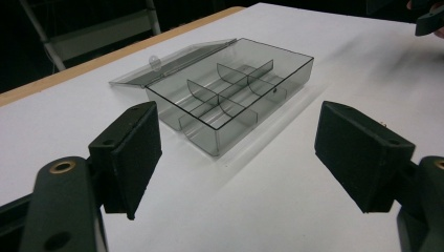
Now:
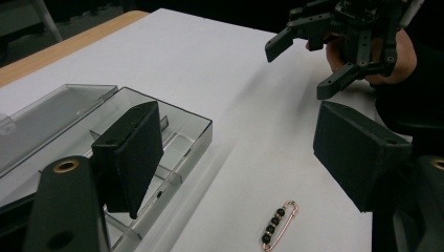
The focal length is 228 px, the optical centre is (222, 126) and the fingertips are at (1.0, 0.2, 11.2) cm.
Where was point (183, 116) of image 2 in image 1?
[288, 56]
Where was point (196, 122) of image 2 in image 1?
[298, 59]
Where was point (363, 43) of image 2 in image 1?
out of view
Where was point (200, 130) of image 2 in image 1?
[302, 63]
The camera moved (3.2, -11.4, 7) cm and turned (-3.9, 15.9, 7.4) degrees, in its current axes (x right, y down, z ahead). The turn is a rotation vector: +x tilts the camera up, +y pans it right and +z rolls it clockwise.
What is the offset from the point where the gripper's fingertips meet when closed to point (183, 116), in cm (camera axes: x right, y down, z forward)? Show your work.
In image 1: (288, 56)
Lens distortion: small
Corrected for the turn = (288, 56) rotated by (3.9, -15.9, -7.4) degrees = (214, 38)
Shift in y = 38 - 116 = -78 px
Pixels from centre = 38 - 126 = -88 px
Depth = (focal length · move down - pixels from centre · move ahead) / shift = (228 · (-11.4) - (-88) · 7) / (-78) = (-2599.2 - (-616)) / (-78) = -1983.2 / (-78) = 25.4 cm
Right of the camera = (x - centre x) · depth / focal length = (183 - 222) · 25.4 / 228 = -4.3 cm
Down from the camera = (y - centre y) · depth / focal length = (116 - 126) · 25.4 / 228 = -1.1 cm
From the fingertips = (right, down, depth) - fingertips = (-4.3, -1.1, 25.4) - (1.0, 0.2, 11.2) = (-5.3, -1.3, 14.2) cm
Between the fingers? no
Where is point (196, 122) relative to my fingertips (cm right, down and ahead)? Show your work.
In image 1: (298, 59)
Lens distortion: small
Corrected for the turn = (298, 59) rotated by (3.9, -15.9, -7.4) degrees = (223, 40)
Shift in y = 40 - 122 = -82 px
Pixels from centre = 40 - 126 = -86 px
Depth = (focal length · move down - pixels from centre · move ahead) / shift = (228 · (-11.4) - (-86) · 7) / (-82) = (-2599.2 - (-602)) / (-82) = -1997.2 / (-82) = 24.4 cm
Right of the camera = (x - centre x) · depth / focal length = (196 - 222) · 24.4 / 228 = -2.8 cm
Down from the camera = (y - centre y) · depth / focal length = (122 - 126) · 24.4 / 228 = -0.4 cm
From the fingertips = (right, down, depth) - fingertips = (-2.8, -0.4, 24.4) - (1.0, 0.2, 11.2) = (-3.8, -0.6, 13.2) cm
Between the fingers? no
